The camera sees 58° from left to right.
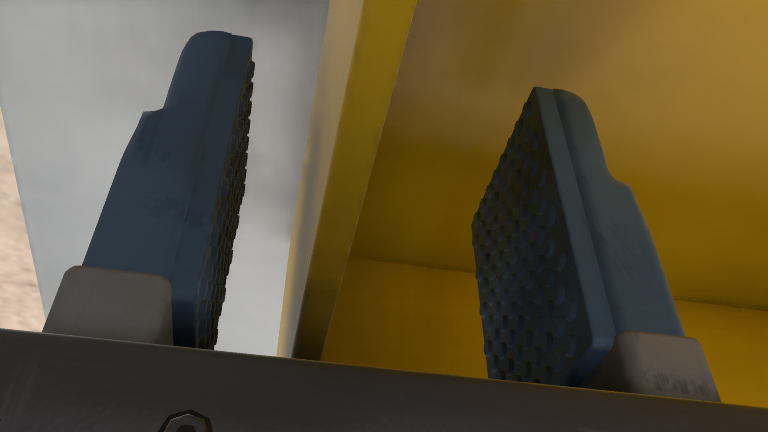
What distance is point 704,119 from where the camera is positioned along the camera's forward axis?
0.518ft

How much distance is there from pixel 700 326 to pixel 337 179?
0.174m

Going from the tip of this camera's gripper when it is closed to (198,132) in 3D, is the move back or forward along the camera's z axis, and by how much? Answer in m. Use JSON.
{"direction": "back", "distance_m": 0.036}

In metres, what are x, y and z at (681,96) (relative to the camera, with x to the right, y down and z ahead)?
(0.066, -0.026, 0.153)

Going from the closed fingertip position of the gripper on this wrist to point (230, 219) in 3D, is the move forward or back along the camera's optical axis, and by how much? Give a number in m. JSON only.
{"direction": "back", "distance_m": 0.020}

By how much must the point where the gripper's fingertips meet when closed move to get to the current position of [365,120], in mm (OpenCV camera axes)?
(0, 6, -71)

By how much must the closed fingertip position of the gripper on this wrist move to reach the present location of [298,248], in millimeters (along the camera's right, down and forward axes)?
(-13, 20, -11)

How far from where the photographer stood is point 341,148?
0.205 feet

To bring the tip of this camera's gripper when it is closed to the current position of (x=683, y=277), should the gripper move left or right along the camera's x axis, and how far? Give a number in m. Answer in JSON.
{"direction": "right", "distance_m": 0.089}

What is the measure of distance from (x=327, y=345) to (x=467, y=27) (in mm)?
85

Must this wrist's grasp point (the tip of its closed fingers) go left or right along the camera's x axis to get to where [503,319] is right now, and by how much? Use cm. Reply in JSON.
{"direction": "right", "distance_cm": 2.2}

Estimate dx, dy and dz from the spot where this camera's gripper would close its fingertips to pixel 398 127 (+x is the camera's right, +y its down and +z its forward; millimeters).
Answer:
(5, -7, 29)

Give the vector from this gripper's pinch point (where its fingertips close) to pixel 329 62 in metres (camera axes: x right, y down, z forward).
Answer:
(-0.006, -0.008, -0.032)

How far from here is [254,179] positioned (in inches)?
7.02

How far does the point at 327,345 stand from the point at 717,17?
0.375 feet

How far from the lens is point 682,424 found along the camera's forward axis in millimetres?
72

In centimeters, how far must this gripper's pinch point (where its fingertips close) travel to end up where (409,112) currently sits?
2.9

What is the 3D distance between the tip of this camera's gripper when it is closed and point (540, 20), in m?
0.042

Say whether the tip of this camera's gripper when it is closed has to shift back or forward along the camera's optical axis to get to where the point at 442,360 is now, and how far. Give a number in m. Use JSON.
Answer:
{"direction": "forward", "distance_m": 0.048}

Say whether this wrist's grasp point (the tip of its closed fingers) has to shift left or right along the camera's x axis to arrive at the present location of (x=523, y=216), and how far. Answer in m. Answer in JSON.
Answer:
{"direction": "right", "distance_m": 0.025}
